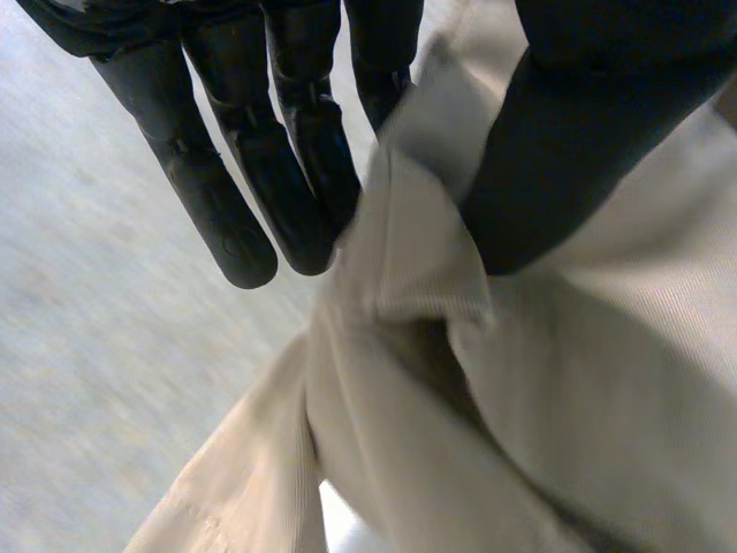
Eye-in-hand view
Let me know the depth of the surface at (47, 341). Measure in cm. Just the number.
52.8
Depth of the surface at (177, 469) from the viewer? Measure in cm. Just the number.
55.4
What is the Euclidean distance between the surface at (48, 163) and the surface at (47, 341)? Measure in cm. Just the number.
22.0
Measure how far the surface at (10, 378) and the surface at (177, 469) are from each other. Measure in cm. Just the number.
21.6
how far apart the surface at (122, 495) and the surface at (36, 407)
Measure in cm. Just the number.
14.3
